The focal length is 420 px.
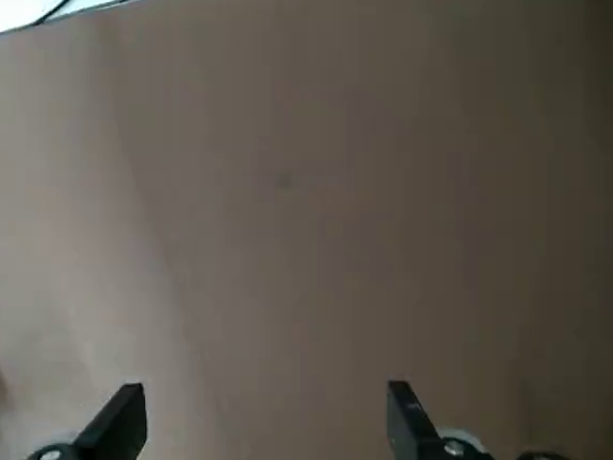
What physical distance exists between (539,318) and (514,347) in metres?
0.056

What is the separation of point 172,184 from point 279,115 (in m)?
0.161

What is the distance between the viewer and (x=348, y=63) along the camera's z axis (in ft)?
1.781

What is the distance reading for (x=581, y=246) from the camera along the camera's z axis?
61.2 cm

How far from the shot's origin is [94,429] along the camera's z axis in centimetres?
10.7

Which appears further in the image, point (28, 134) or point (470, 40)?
point (470, 40)

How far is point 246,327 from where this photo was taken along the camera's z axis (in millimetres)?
549

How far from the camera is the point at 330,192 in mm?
552

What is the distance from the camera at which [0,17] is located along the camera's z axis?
19.00 inches

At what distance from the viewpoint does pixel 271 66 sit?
52.9 centimetres

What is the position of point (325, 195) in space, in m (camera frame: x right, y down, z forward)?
(0.024, -0.046, 0.551)

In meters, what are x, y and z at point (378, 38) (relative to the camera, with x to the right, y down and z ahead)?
(0.092, -0.248, 0.545)

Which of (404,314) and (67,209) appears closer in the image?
(67,209)

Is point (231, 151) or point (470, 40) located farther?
point (470, 40)

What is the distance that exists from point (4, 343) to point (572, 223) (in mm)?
785

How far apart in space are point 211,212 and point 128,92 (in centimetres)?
17.7

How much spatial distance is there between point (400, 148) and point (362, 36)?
152mm

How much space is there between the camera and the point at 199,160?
1.721 ft

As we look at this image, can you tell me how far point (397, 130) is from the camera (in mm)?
559

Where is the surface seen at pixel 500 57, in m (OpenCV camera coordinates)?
(0.261, -0.233, 0.572)

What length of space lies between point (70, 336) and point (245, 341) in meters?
0.224
